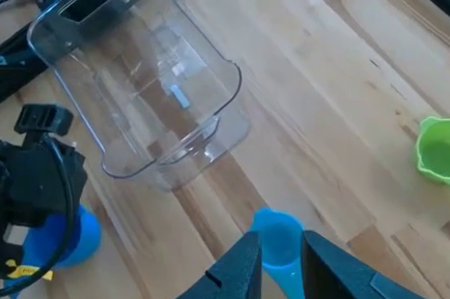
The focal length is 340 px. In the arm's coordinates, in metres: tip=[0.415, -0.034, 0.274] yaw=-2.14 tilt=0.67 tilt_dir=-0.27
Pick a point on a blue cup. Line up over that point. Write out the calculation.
Blue cup: pixel (44, 237)
Going straight down, the gripper lands at: (320, 272)
Offset right in the image: about -0.307 m
Offset up in the image: about 0.039 m
Image right, in the arm's axes = (cos(yaw), sin(yaw)) = (cos(-2.14), sin(-2.14)) = (-0.539, -0.842)
Image up, in the arm's axes = (-sin(yaw), cos(yaw)) = (0.842, -0.539)
Move = offset right * image right + offset up * image up = -0.307 * (-0.539, -0.842) + 0.039 * (0.842, -0.539) = (0.198, 0.237) m
Target = tip + move = (0.415, -0.034) + (0.198, 0.237) = (0.613, 0.203) m
Distance to move = sqrt(0.198^2 + 0.237^2) = 0.309 m
Already lined up (within 0.02 m)? 0.309 >= 0.02, so no
